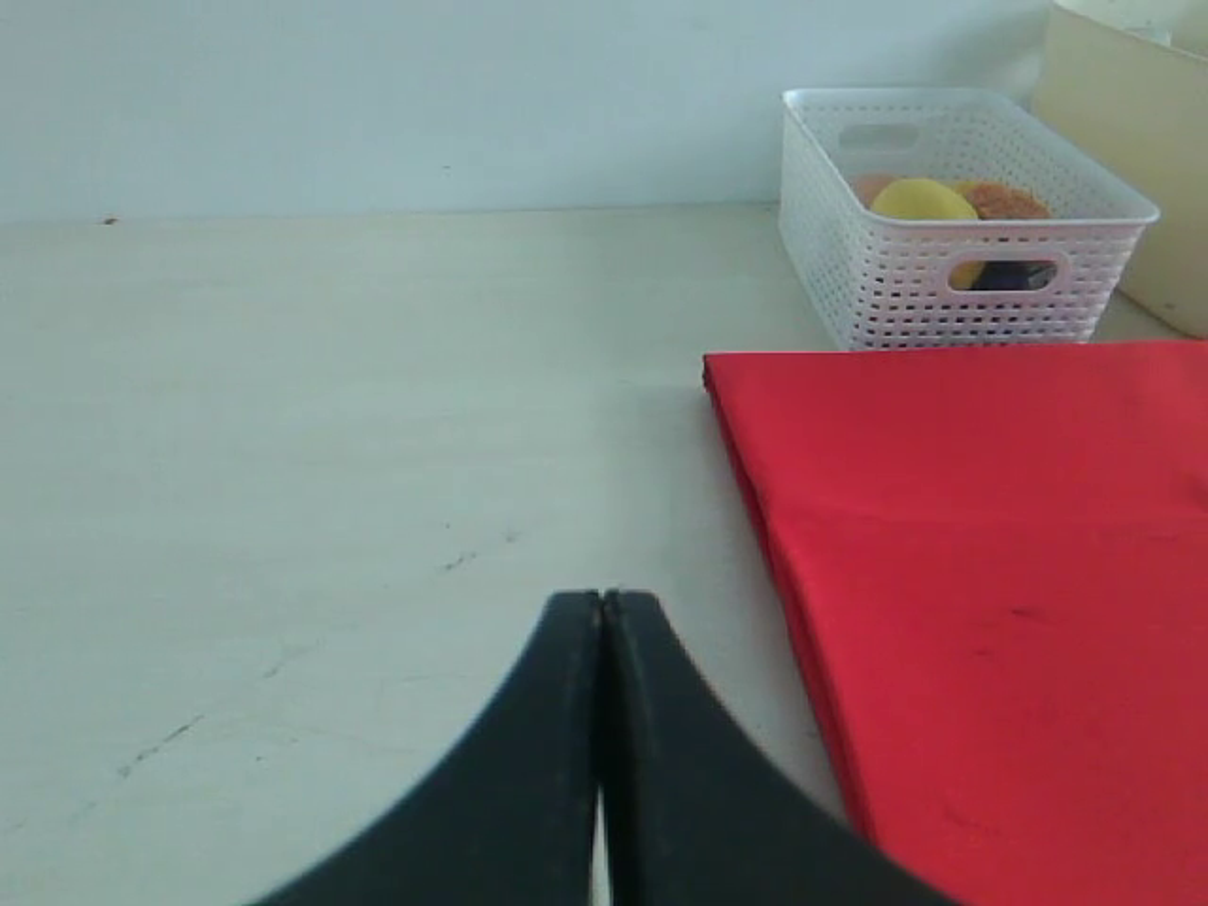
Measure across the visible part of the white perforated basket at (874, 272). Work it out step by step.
True size ≈ 22.5 cm
Edges: (780, 218), (1154, 218)
Size in pixels = 1154 - 780 = 374 px
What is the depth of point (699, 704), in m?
0.088
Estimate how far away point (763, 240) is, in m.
0.637
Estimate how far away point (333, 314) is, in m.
0.546
